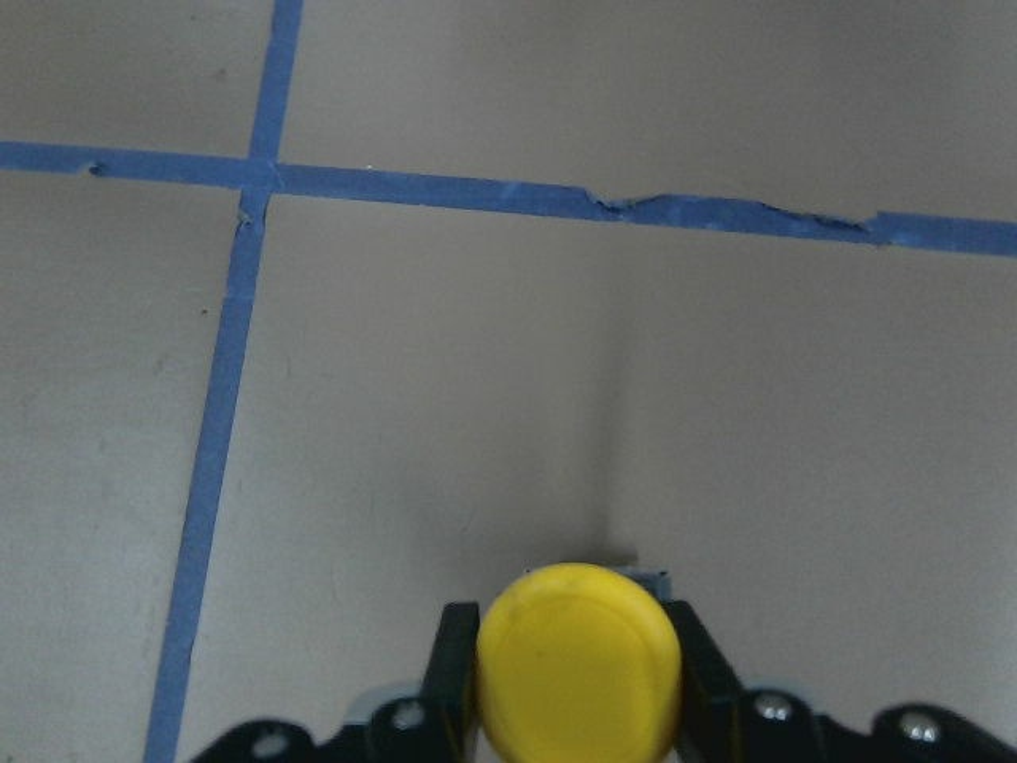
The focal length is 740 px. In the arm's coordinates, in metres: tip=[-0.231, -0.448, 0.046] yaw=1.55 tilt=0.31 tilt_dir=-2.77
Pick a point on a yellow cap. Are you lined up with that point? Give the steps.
Yellow cap: at (577, 647)
Where the gripper would land: (566, 647)
Gap right in the picture ≈ 0.005 m
Gap up in the picture ≈ 0.005 m
Picture right, in the arm's axes = (cos(yaw), sin(yaw)) = (cos(1.55), sin(1.55)) = (0.021, 1.000)
Picture up, in the arm's axes = (-sin(yaw), cos(yaw)) = (-1.000, 0.021)
Move = gap right × picture right + gap up × picture up = 0.005 × (0.021, 1.000) + 0.005 × (-1.000, 0.021) = (-0.005, 0.005) m
Goal = tip + move = (-0.231, -0.448) + (-0.005, 0.005) = (-0.236, -0.443) m
Distance to move = √((-0.005)² + 0.005²) = 0.007 m
Lined up (within 0.02 m)? 0.007 < 0.02, so yes
